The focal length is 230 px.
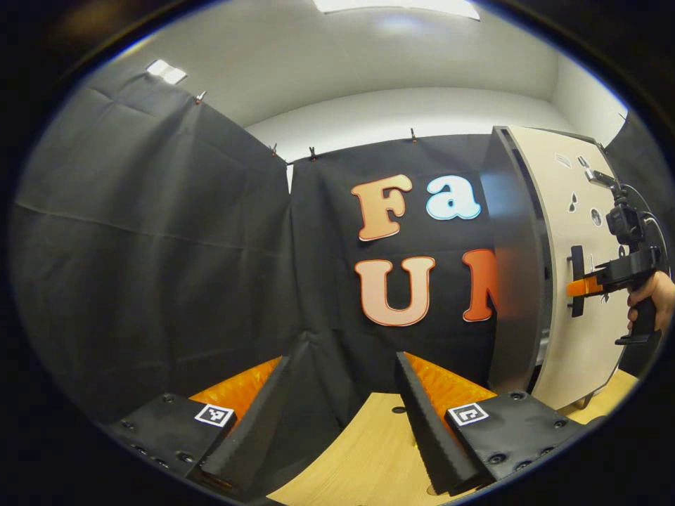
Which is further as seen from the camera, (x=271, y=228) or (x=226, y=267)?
(x=271, y=228)

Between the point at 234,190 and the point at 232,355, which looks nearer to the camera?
the point at 232,355

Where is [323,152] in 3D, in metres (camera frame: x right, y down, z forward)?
(-0.076, -0.615, 1.095)

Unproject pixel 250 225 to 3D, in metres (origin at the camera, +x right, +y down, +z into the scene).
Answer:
(-0.310, -0.113, 0.755)

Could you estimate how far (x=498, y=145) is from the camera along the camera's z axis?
0.40m

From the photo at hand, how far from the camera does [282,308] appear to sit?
0.83 metres

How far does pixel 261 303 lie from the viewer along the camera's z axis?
743mm

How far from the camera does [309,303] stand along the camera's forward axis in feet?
3.02

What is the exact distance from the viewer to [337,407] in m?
0.84

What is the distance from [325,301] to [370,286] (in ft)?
0.68

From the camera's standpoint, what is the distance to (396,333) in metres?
0.85

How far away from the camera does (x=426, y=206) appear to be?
85.7 cm

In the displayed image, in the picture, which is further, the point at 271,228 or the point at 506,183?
the point at 271,228

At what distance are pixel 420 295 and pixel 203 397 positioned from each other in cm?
83.2

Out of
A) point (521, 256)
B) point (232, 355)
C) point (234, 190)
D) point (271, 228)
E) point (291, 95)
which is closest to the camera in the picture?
point (521, 256)

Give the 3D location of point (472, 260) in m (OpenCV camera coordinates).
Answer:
(0.501, 0.030, 0.724)

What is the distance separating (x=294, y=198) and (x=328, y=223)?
219 millimetres

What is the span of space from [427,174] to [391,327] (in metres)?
0.76

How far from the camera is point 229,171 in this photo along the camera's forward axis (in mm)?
668

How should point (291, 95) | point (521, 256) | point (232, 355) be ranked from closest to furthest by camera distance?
point (521, 256)
point (232, 355)
point (291, 95)

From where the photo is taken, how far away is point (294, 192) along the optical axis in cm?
103.3

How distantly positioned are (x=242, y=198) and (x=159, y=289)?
0.46 meters

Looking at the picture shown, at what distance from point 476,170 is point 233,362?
1249 millimetres
